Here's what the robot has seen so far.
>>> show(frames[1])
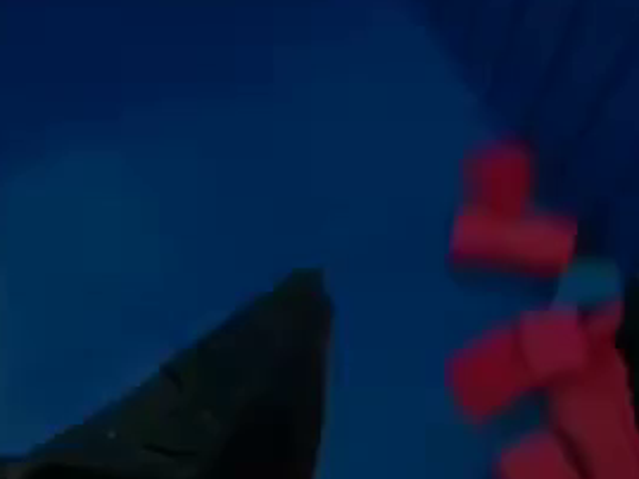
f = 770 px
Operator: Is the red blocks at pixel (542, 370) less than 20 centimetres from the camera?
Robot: No
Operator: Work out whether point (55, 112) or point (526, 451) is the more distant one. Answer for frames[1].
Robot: Point (55, 112)
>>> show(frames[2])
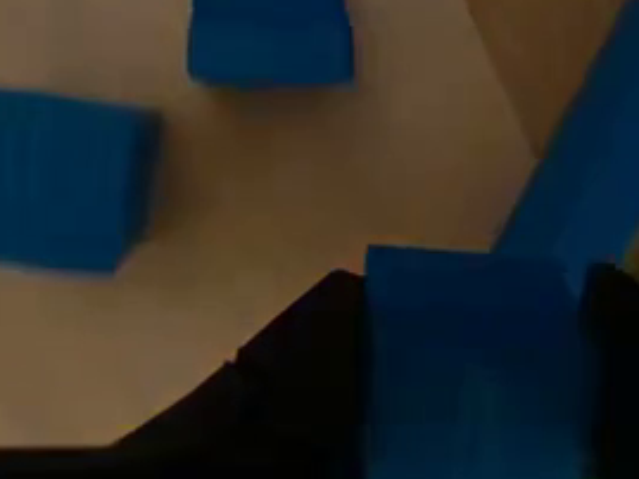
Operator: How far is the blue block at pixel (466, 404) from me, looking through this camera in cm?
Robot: 8.7 centimetres
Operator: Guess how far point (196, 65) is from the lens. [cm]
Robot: 14.0 centimetres
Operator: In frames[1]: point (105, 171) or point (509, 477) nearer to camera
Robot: Point (509, 477)
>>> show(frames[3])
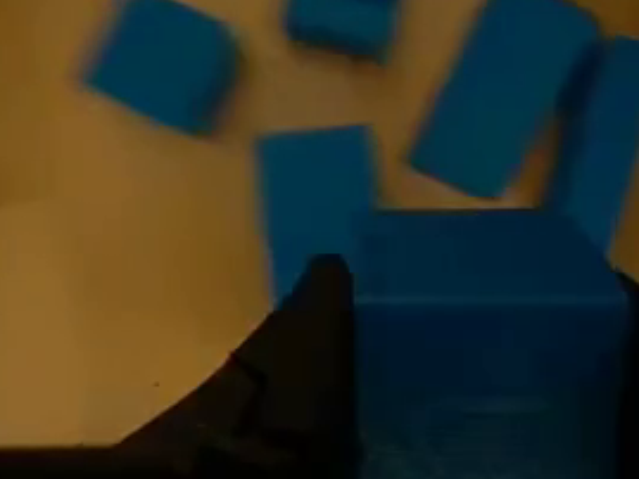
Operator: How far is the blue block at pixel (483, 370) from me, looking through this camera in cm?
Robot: 8.3 centimetres
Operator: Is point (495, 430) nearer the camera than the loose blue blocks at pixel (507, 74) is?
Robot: Yes
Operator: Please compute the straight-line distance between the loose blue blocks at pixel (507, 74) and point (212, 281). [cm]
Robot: 10.0 centimetres
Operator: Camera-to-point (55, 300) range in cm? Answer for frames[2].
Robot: 17.1 centimetres
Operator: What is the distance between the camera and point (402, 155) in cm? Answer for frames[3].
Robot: 22.2 centimetres
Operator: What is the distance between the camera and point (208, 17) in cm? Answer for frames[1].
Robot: 47.6 centimetres
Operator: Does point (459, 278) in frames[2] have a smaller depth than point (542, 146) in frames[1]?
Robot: Yes
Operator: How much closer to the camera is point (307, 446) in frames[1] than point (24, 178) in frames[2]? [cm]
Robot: 3.9 centimetres
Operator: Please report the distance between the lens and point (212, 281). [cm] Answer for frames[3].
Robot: 22.6 centimetres
